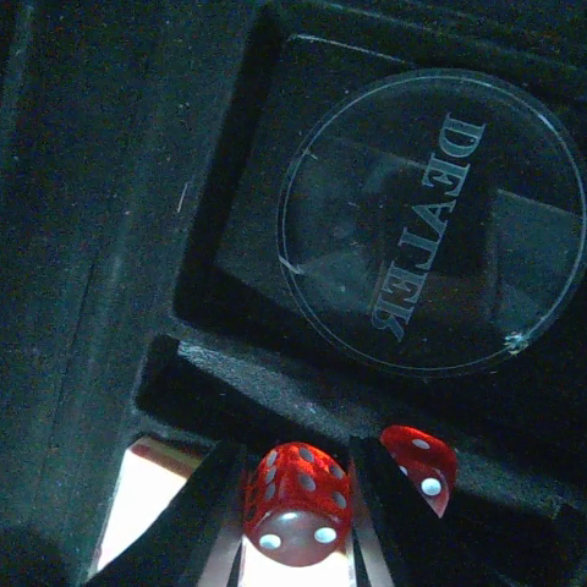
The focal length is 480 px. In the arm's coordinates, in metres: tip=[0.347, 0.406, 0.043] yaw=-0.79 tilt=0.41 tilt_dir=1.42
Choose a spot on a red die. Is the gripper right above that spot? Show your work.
Red die: pixel (424, 457)
Spot straight below the gripper: (295, 462)
Error right in the picture ≈ 0.025 m
Error up in the picture ≈ 0.001 m
Picture right, in the arm's axes = (cos(yaw), sin(yaw)) = (cos(-0.79), sin(-0.79)) = (0.704, -0.710)
Picture up, in the arm's axes = (-sin(yaw), cos(yaw)) = (0.710, 0.704)
Move = error right × picture right + error up × picture up = 0.025 × (0.704, -0.710) + 0.001 × (0.710, 0.704) = (0.018, -0.017) m
New position = tip + move = (0.347, 0.406) + (0.018, -0.017) = (0.365, 0.389) m
Distance to move = √(0.018² + (-0.017)²) = 0.025 m
Lined up (within 0.02 m)? 0.025 ≥ 0.02, so no
